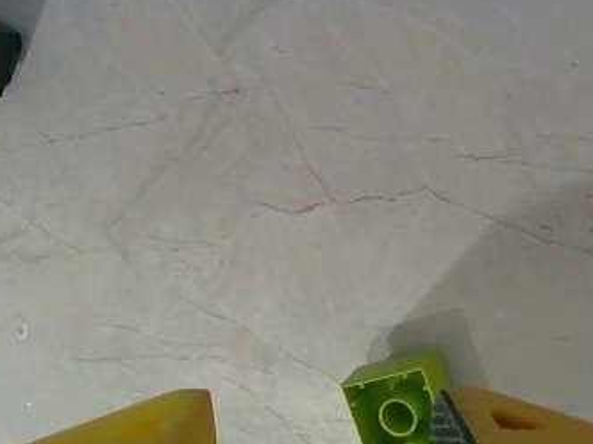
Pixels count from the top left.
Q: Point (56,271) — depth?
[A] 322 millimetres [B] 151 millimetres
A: A
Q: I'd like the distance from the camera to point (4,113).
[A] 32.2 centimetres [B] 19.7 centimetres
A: A
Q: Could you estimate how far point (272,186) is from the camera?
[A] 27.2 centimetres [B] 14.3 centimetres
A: A
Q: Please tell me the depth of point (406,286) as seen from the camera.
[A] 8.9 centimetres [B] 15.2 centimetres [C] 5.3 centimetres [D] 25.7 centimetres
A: D
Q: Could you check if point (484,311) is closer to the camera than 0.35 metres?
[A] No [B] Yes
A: B
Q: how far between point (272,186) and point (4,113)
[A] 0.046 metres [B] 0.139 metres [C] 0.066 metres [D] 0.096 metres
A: B
